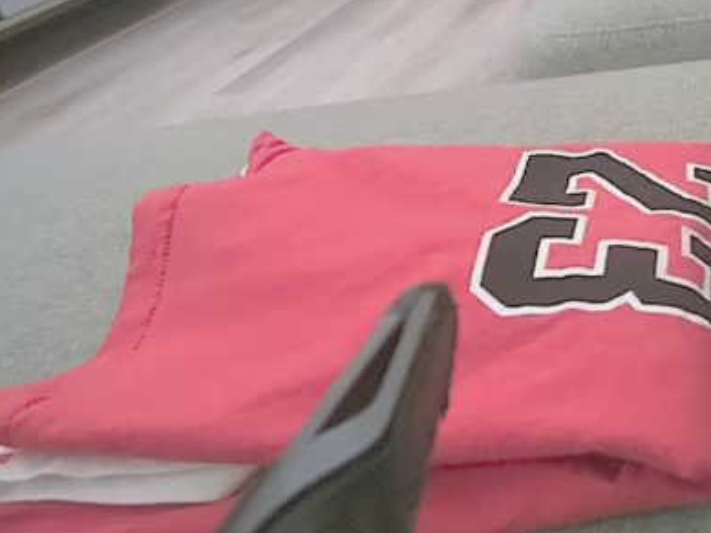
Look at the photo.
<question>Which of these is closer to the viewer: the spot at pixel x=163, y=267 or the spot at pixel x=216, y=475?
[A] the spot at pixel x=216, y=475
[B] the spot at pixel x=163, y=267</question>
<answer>A</answer>
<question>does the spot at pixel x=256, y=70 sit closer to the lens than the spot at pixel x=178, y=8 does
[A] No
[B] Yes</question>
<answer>B</answer>
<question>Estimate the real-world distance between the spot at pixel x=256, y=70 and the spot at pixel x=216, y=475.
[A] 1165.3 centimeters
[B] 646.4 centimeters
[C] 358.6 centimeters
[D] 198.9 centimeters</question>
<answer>D</answer>
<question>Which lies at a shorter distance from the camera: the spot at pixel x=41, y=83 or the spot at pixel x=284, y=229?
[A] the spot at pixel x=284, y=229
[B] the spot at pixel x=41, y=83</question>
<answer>A</answer>
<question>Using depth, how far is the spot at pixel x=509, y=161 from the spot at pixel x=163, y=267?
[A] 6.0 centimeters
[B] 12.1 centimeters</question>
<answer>B</answer>
